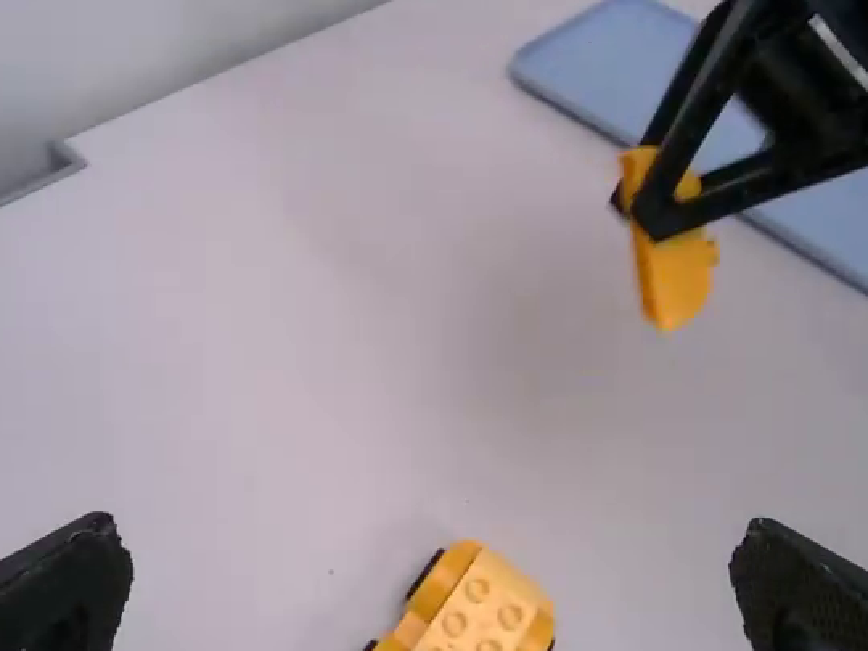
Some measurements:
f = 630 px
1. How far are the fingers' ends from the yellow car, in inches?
6.6
